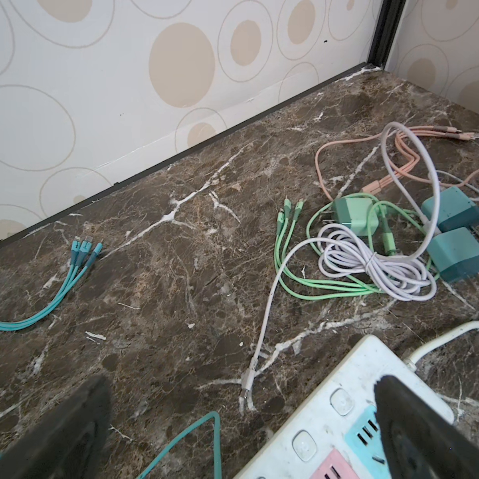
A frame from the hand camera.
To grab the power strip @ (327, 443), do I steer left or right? Right
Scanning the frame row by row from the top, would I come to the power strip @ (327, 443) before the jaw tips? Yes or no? No
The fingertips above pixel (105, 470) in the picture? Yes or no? Yes
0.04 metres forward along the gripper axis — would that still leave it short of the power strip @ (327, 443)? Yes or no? Yes
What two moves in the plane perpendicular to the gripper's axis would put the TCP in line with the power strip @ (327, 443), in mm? Right 64 millimetres and down 126 millimetres
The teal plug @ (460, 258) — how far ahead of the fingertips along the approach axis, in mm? Roughly 169 millimetres
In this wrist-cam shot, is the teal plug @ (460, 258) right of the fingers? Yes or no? Yes
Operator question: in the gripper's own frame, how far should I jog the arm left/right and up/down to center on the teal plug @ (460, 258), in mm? Right 223 millimetres and down 49 millimetres
